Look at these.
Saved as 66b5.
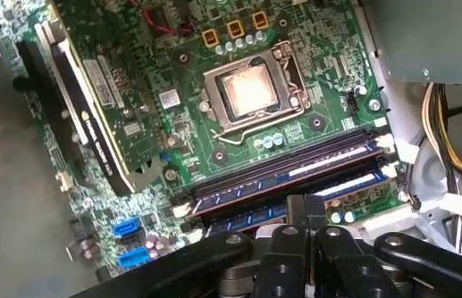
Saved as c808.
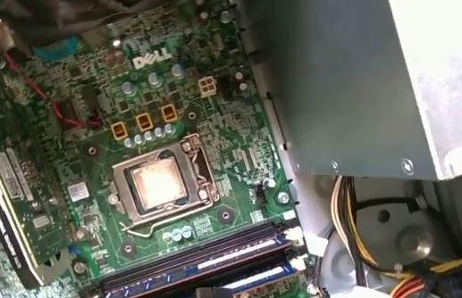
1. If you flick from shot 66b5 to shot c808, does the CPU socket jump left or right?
left
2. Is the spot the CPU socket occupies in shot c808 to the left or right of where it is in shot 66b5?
left
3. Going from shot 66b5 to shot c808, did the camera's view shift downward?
no
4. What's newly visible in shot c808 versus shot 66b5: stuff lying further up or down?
up
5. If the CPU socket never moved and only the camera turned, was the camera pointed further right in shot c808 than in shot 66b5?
yes
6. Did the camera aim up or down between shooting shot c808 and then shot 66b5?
down
